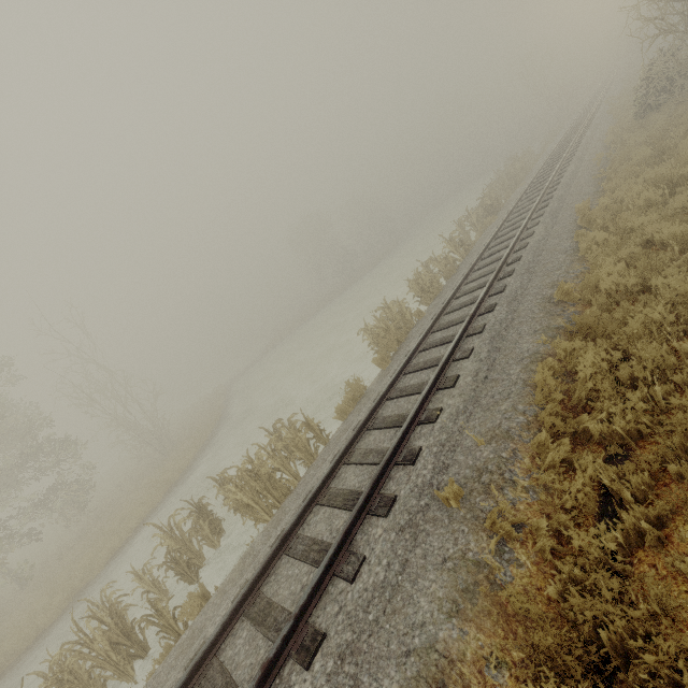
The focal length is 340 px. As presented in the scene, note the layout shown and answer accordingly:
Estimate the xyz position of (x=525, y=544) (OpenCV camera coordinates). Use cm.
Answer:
(212, 234, 402)

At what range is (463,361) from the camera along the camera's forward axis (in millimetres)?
7648

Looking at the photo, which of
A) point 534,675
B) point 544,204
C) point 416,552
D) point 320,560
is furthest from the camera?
point 544,204

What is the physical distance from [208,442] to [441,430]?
20.3 meters

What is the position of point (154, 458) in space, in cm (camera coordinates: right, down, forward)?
(-1437, 867, 2605)

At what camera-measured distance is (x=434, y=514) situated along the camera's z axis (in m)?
4.87

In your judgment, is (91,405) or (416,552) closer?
(416,552)

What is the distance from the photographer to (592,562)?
11.4 feet

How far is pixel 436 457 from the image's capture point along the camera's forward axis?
5.68 metres

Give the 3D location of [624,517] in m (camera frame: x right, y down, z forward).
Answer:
(2.86, 1.78, 3.52)

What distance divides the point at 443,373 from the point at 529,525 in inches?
149

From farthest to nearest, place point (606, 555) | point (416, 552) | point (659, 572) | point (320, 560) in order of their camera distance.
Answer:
point (320, 560) > point (416, 552) > point (606, 555) > point (659, 572)

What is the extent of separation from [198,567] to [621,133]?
24721mm

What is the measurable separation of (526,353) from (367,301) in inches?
927

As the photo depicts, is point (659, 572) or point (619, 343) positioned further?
point (619, 343)

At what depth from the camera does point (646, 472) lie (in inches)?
148

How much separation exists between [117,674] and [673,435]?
10.7 meters

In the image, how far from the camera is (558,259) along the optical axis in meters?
9.36

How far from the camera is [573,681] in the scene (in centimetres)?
271

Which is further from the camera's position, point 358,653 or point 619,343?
point 619,343

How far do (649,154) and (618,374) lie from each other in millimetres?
11530

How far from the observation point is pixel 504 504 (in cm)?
439
